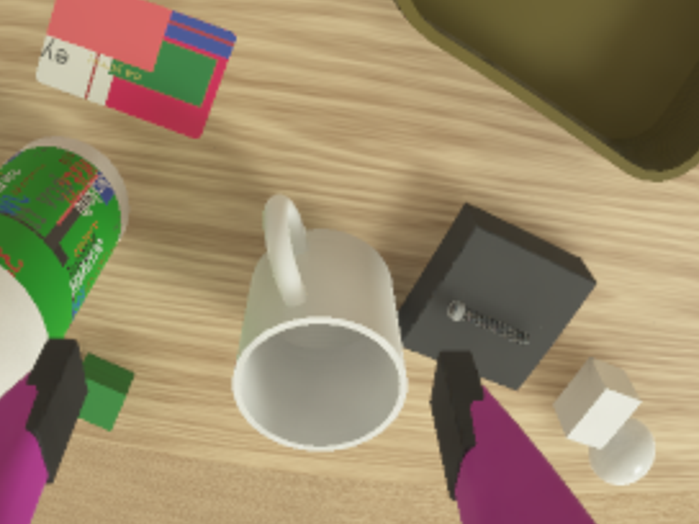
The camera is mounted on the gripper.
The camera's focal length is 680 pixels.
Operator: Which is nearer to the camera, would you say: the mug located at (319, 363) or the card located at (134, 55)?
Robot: the card
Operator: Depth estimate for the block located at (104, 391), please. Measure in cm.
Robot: roughly 35.1 cm
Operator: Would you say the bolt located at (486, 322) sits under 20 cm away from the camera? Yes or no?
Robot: no
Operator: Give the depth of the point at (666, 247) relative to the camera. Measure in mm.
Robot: roughly 342 mm
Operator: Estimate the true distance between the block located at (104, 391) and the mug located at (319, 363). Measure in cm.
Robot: roughly 12.1 cm
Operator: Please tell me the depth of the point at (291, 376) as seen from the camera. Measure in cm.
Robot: roughly 33.4 cm
